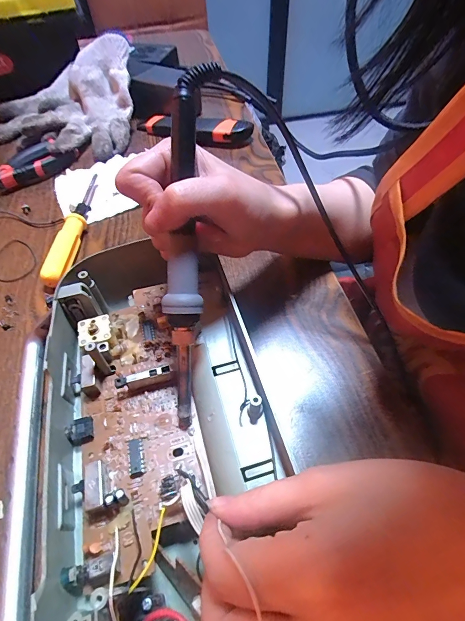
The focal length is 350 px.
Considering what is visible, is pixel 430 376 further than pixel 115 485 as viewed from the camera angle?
Yes

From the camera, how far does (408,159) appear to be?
0.679 ft

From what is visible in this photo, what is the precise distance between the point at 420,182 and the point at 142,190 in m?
0.161

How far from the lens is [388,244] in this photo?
236 millimetres

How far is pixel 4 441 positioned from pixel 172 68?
1.628 ft

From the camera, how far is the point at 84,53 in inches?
18.30

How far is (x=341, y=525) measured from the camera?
4.36 inches

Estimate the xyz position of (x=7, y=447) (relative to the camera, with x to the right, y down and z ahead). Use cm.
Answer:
(-14.5, 8.8, 22.5)

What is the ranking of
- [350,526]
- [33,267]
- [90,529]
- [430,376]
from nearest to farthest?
[350,526], [90,529], [430,376], [33,267]

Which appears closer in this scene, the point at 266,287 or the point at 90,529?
the point at 90,529

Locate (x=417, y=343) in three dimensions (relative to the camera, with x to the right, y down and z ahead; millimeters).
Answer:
(144, 26, 275)

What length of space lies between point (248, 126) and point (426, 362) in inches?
13.51

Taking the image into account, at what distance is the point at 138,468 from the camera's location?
19.0 centimetres

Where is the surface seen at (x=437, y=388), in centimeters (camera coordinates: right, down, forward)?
(15.2, 5.8, 26.2)

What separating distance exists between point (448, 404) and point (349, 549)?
0.190 metres

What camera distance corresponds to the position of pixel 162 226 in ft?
0.623

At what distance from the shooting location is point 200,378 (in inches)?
8.35

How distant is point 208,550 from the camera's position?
0.132m

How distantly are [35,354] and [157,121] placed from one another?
1.183 feet

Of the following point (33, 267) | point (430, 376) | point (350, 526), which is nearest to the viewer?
point (350, 526)

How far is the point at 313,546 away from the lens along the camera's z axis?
106 millimetres

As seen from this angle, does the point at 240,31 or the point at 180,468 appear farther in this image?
the point at 240,31

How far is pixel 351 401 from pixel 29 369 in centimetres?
22.3
